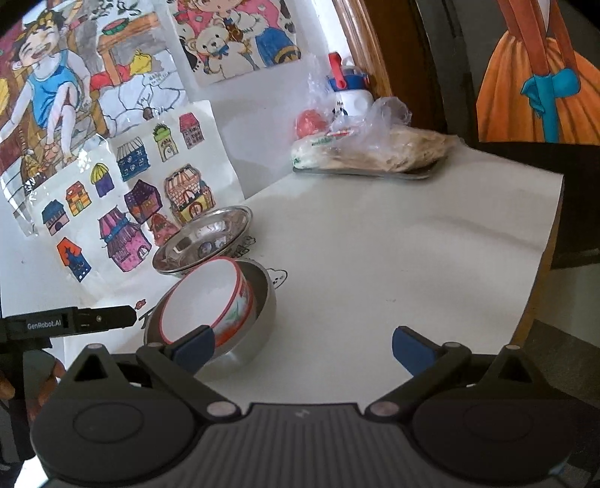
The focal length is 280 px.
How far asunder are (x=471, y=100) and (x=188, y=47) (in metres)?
0.729

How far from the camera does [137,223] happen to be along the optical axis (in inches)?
16.58

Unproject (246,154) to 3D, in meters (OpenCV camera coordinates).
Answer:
(-0.112, -0.212, 0.518)

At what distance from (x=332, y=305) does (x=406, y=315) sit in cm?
6.9

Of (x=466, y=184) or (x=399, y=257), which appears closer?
(x=399, y=257)

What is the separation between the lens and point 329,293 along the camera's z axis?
26.7 cm

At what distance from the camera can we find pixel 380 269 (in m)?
0.270

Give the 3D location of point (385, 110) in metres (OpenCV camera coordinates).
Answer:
(0.148, -0.271, 0.432)

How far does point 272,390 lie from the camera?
0.655ft

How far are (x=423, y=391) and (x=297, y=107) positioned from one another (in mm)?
613

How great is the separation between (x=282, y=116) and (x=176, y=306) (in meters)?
0.468

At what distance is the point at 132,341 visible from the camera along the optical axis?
297mm

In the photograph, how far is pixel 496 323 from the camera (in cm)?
17.6

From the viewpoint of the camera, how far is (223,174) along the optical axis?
49.6cm

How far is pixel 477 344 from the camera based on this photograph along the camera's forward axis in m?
0.170

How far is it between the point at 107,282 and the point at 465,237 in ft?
1.820

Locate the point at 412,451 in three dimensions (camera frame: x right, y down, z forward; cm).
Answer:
(2.1, 3.6, 4.1)

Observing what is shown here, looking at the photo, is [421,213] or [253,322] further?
[421,213]

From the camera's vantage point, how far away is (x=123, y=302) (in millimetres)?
375

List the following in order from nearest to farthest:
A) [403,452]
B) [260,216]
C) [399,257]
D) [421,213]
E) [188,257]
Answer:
[403,452]
[399,257]
[421,213]
[188,257]
[260,216]

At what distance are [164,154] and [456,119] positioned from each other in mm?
760

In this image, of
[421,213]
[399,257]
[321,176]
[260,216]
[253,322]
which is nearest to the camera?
[253,322]

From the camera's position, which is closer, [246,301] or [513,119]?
[246,301]
